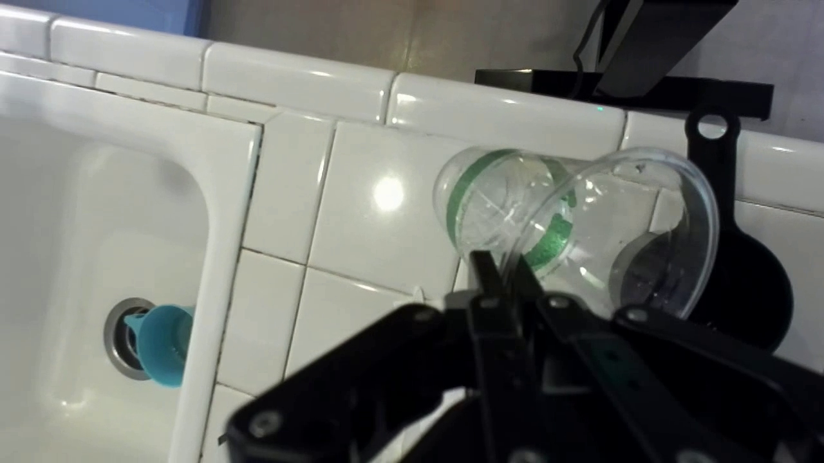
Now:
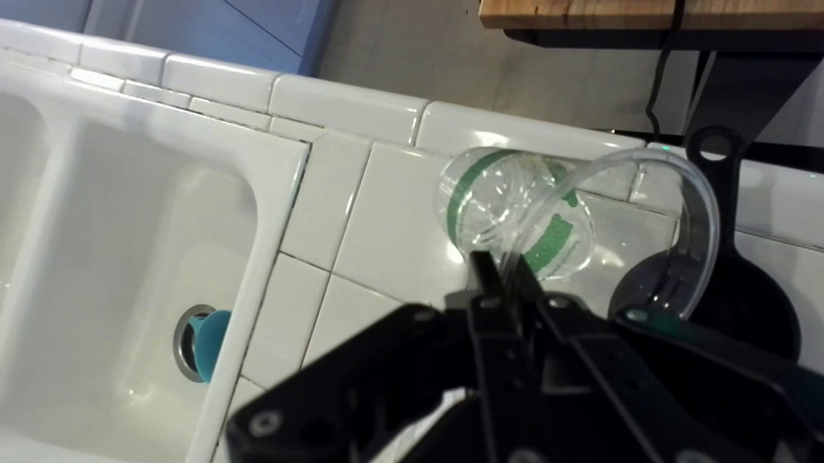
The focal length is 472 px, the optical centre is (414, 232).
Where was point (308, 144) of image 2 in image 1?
[258, 126]
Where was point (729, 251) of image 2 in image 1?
[729, 224]
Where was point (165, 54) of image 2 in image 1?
[48, 18]
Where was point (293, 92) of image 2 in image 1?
[230, 65]
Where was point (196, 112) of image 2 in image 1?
[105, 91]
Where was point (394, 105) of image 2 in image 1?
[356, 79]
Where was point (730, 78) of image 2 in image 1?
[653, 21]
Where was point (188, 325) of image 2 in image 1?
[120, 322]
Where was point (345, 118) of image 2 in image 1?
[300, 94]
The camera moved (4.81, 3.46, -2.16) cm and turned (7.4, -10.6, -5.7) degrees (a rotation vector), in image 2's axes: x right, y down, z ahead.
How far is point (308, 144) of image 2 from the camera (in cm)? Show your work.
Match in image 1: (258, 126)
Lens distortion: small
Without the rotation = (258, 126) rotated by (-7.4, 10.6, 5.7) degrees = (360, 182)
Parallax in x = 360 - 308 = 52 px
Pixels from centre = 360 - 414 = -54 px
Depth = (focal length × move right - pixels from centre × move ahead) / parallax = (472 × 4.81 - (-54) × (-2.16)) / 52 = (2270.32 - 116.64) / 52 = 2153.68 / 52 = 41.4 cm
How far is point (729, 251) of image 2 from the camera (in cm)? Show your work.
Match in image 1: (729, 224)
Lens distortion: small
Without the rotation = (729, 224) rotated by (-7.4, 10.6, 5.7) degrees = (876, 331)
Parallax in x = 876 - 729 = 147 px
Pixels from centre = 876 - 414 = 462 px
Depth = (focal length × move right - pixels from centre × move ahead) / parallax = (472 × 4.81 - 462 × (-2.16)) / 147 = (2270.32 - (-997.92)) / 147 = 3268.24 / 147 = 22.2 cm
